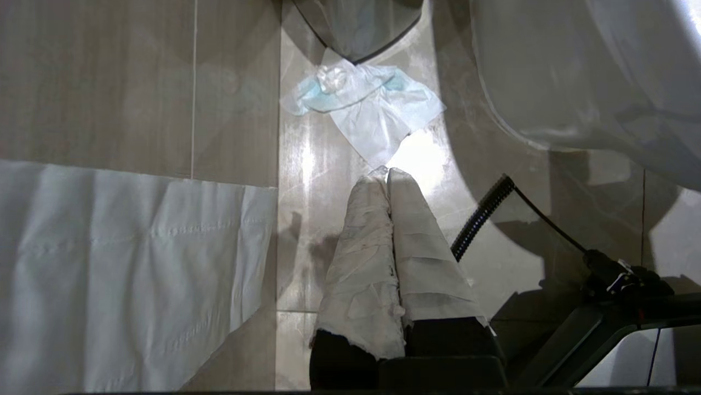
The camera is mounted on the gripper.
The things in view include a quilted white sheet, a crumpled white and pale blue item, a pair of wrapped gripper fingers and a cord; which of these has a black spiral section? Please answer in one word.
Cord
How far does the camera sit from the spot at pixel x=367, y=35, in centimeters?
54.2cm.
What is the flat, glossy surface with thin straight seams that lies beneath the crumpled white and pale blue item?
A tiled floor
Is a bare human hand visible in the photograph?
No, none is visible.
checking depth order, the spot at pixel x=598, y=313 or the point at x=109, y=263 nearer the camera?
The point at x=109, y=263.
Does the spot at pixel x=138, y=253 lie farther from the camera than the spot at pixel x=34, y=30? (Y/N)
N.
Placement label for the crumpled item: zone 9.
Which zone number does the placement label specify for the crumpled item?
The placement label specifies zone 9.
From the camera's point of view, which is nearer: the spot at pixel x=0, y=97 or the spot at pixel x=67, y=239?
The spot at pixel x=67, y=239.
